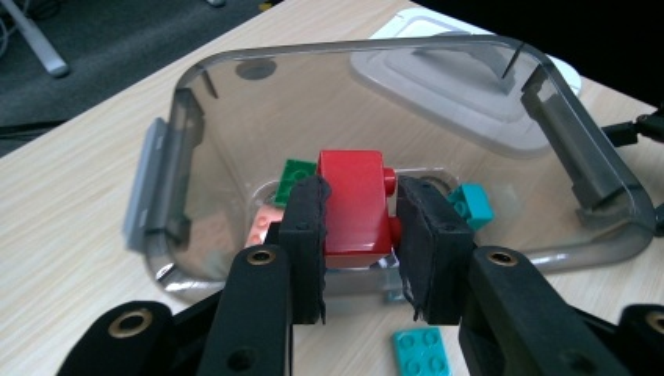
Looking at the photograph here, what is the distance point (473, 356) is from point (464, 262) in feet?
0.06

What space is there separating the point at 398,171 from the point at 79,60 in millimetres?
1670

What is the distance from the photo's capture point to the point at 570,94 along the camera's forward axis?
0.670 ft

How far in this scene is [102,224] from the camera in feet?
0.98

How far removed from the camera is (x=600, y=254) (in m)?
0.15

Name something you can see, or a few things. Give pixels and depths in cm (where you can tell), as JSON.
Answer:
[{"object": "teal brick", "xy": [470, 206], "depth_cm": 26.7}, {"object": "green brick", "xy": [293, 177]}, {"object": "clear bin", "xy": [581, 148]}]

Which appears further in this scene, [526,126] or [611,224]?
[526,126]

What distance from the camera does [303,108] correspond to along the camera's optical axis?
0.872 ft

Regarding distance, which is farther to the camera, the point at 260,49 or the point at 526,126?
the point at 526,126

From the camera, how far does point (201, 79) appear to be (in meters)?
0.21

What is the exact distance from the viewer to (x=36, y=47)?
1417 mm

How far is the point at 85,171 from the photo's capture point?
0.33 m

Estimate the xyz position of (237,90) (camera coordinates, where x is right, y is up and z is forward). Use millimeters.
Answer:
(-65, 68, 235)

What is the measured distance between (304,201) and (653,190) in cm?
37.8

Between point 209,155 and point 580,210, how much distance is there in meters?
0.23

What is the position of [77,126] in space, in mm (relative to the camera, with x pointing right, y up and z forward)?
(-275, 67, 365)

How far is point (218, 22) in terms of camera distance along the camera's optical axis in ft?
5.18

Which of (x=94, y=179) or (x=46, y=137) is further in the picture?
(x=46, y=137)
